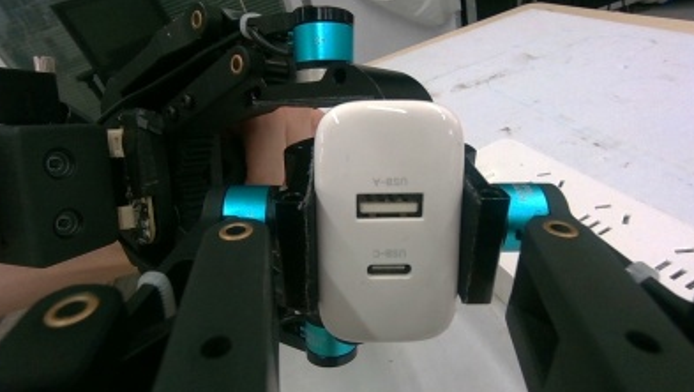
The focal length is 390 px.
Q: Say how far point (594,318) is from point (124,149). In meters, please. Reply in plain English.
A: Looks like 0.140 metres.
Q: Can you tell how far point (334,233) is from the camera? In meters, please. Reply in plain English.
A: The depth is 0.086 metres.
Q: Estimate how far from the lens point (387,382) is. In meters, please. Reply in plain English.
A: About 0.197 metres from the camera.
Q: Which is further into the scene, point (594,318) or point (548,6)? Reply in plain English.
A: Point (548,6) is the more distant one.
